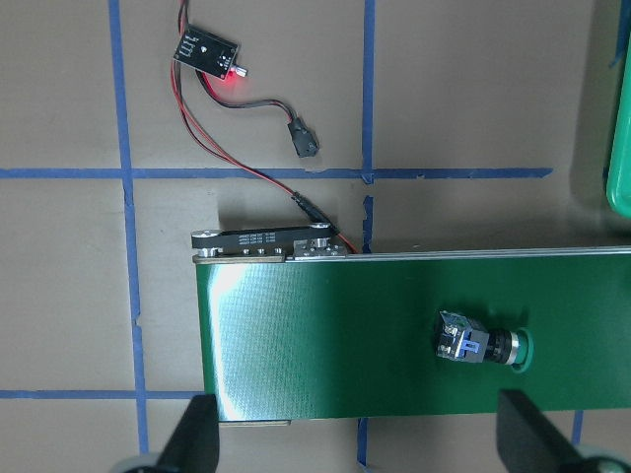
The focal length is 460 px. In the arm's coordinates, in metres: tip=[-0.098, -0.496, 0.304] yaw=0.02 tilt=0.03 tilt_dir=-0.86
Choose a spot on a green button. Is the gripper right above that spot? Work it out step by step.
Green button: pixel (480, 346)
Spot straight below the gripper: (329, 266)
Offset right in the picture ≈ 0.129 m
Offset up in the picture ≈ -0.070 m
Picture right, in the arm's axes = (cos(yaw), sin(yaw)) = (cos(0.02), sin(0.02)) = (1.000, 0.020)
Picture up, in the arm's axes = (-sin(yaw), cos(yaw)) = (-0.020, 1.000)
Move = offset right · picture right + offset up · picture up = 0.129 · (1.000, 0.020) + (-0.070) · (-0.020, 1.000) = (0.130, -0.067) m
Target = tip + move = (-0.098, -0.496) + (0.130, -0.067) = (0.032, -0.563) m
Distance to move = √(0.130² + (-0.067)²) = 0.146 m
Lined up (within 0.02 m)? 0.146 ≥ 0.02, so no
